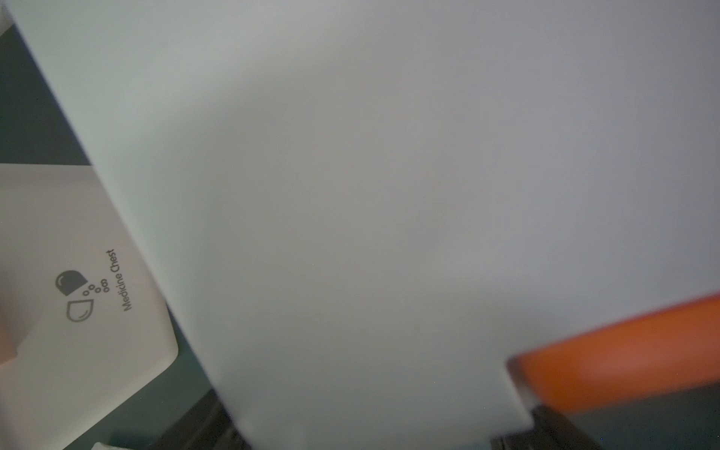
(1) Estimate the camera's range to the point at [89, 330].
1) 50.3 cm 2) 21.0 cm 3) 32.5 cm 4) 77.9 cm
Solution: 2
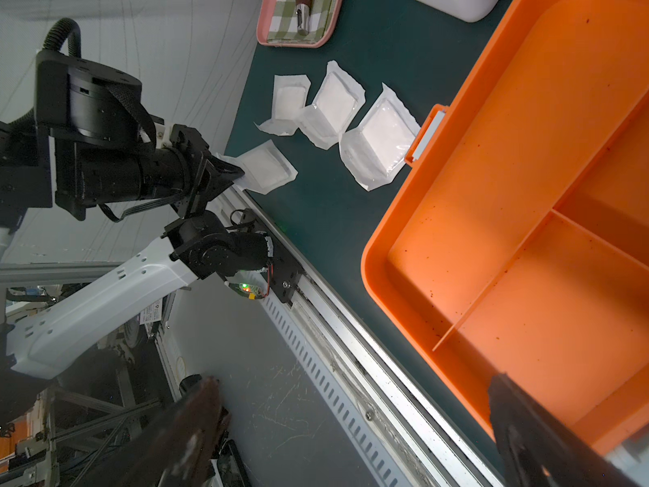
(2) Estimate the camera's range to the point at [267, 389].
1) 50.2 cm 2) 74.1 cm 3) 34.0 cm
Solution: 1
